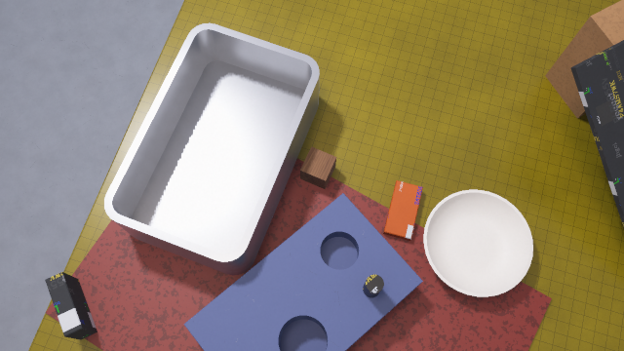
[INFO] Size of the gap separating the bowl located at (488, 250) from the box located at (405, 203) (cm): 1.5
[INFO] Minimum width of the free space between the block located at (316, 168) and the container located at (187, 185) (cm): 1.2
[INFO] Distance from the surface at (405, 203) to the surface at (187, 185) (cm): 22.4
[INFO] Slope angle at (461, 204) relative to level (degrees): 46
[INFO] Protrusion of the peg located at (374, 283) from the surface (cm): 3.3
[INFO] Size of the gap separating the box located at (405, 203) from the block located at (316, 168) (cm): 6.5
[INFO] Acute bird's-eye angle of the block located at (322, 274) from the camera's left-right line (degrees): 40
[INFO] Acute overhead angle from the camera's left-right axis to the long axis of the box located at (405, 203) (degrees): 75
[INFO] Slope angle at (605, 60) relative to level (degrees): 31
